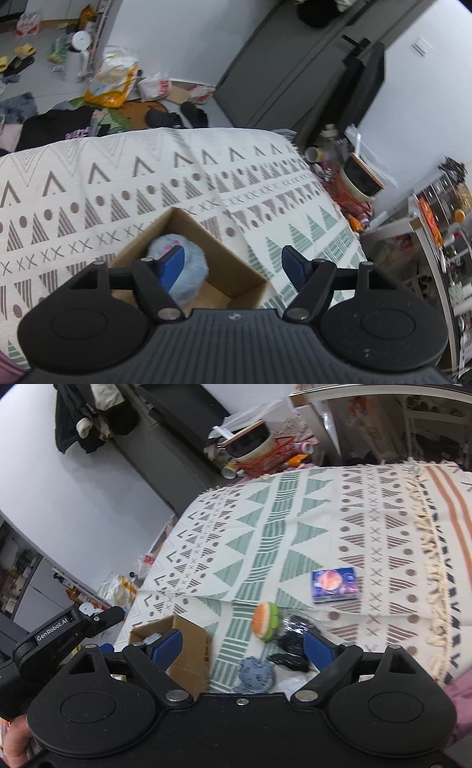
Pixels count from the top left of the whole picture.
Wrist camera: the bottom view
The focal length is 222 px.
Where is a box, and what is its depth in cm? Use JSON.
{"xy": [191, 649], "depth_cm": 34.7}
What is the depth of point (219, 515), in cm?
63.0
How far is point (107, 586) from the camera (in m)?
1.228
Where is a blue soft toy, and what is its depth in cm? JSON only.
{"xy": [257, 675], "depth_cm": 30.1}
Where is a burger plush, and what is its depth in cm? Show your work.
Position in the image: (265, 620)
Edge pixels: (255, 636), (275, 604)
Span in the image = sqrt((275 - 255)^2 + (636 - 604)^2) = 38 px
Real span: about 5.8 cm
Distance from the camera = focal length * real span / span in the image = 222 * 5.8 / 38 = 33.9 cm
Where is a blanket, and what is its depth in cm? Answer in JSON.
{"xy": [295, 525], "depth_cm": 44.9}
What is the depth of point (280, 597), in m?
0.370
